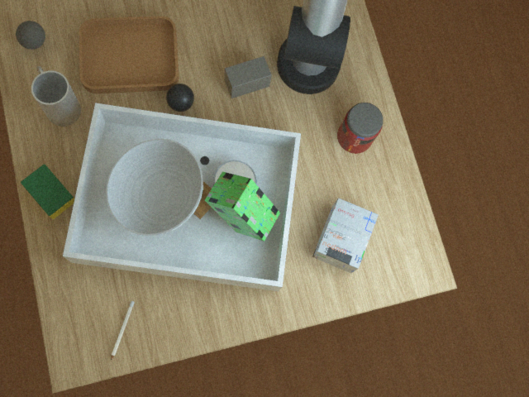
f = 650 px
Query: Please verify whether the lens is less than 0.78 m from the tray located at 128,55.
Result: No
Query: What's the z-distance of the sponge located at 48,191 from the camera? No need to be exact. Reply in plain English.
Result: It's about 1.2 m away.
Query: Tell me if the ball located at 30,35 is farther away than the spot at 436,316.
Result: No
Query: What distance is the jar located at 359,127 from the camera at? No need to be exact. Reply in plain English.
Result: Looks like 1.2 m.
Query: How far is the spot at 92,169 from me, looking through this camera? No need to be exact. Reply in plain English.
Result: Close to 1.3 m.
